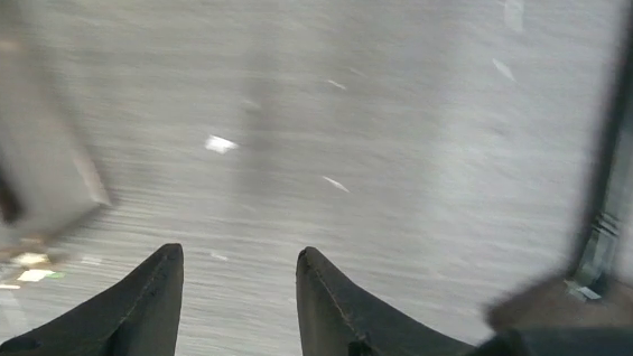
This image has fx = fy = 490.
Measured from the fingertips, the slim black brush handle seen at (610, 198) is 7.8 in away.
